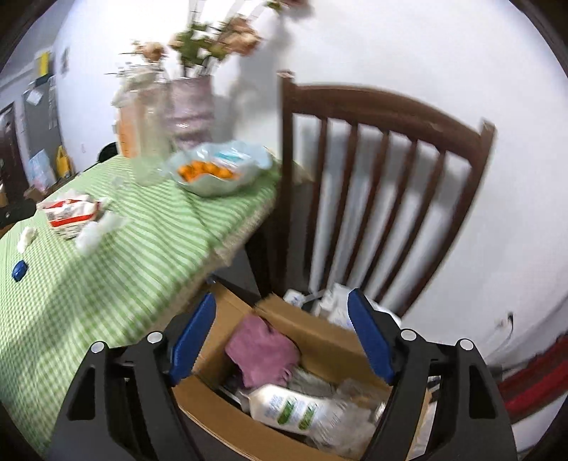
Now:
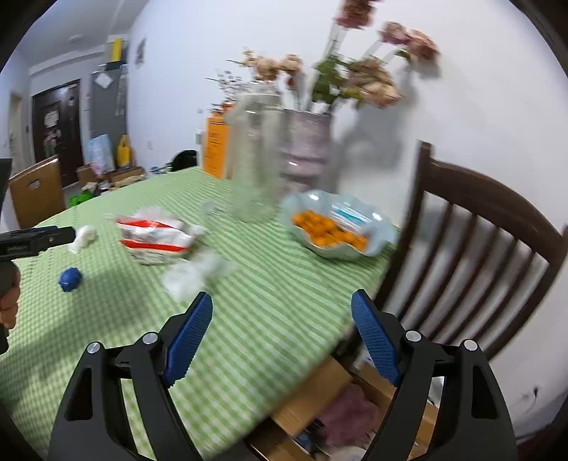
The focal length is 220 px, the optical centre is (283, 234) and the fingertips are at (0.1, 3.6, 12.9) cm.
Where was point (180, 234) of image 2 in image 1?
[86, 204]
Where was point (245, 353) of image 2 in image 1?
[125, 280]
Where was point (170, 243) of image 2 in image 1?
[80, 214]
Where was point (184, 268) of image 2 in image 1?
[87, 228]
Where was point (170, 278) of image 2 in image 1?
[79, 239]
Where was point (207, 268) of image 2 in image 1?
[105, 225]
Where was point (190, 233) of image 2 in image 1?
[95, 201]
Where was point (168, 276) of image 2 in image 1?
[78, 239]
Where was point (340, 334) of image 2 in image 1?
[205, 254]
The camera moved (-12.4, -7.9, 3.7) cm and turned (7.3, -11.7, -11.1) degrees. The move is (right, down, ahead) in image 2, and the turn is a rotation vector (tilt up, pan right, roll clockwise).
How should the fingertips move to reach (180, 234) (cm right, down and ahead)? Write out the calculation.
Same point in image 1: (86, 204)
Lens distortion: too large to triangulate
Depth ~ 31.9 cm
Right of the camera ~ -16.2 cm
Down from the camera ~ 0.0 cm
Offset = (right, down, depth) - fingertips = (-16.2, 0.0, 31.9) - (0.1, 3.6, 12.9) = (-16.3, -3.6, 19.0) cm
Between the fingers? no
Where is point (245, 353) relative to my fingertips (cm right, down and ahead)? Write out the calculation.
Same point in image 1: (125, 280)
Lens distortion: too large to triangulate
Depth ~ 21.9 cm
Right of the camera ~ -4.2 cm
Down from the camera ~ 13.3 cm
Offset = (right, down, depth) - fingertips = (-4.2, 13.3, 21.9) - (0.1, 3.6, 12.9) = (-4.3, 9.7, 9.0) cm
Between the fingers? no
